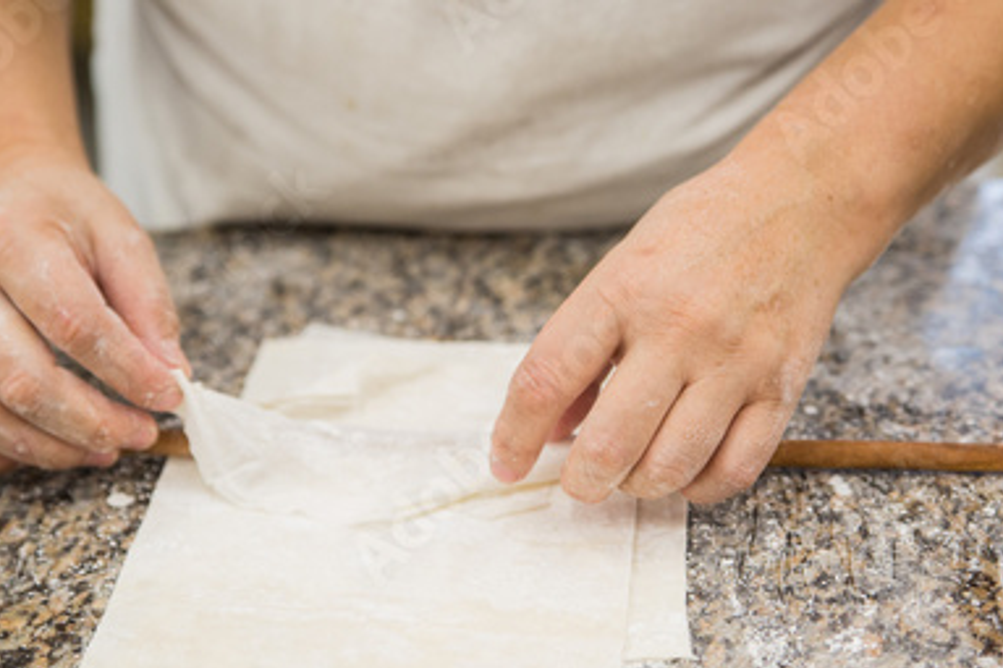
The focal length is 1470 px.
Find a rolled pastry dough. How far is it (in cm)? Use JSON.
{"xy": [378, 546], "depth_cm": 52.4}
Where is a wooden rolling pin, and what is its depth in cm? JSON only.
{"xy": [847, 454], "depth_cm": 54.4}
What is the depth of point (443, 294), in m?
0.666
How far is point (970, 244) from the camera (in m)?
0.681
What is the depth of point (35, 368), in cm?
53.5
